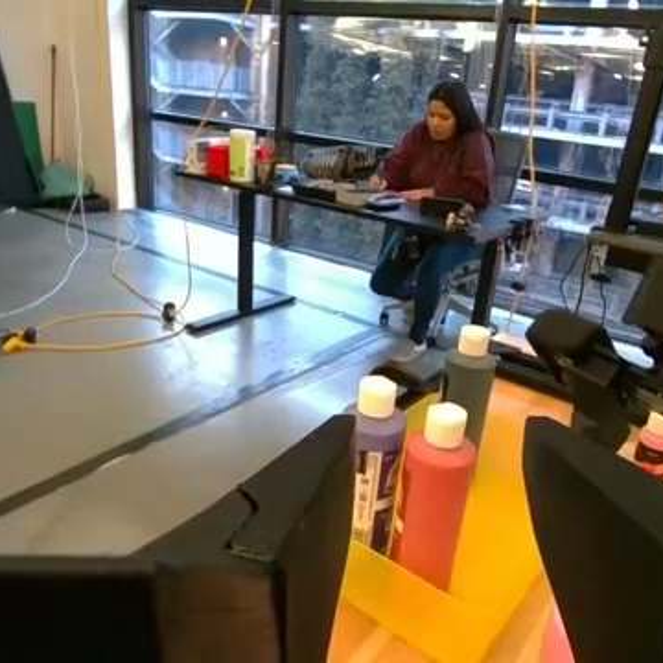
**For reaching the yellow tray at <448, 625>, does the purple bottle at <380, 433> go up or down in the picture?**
down

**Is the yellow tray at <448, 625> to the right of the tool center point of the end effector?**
yes

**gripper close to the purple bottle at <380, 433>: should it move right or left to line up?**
left

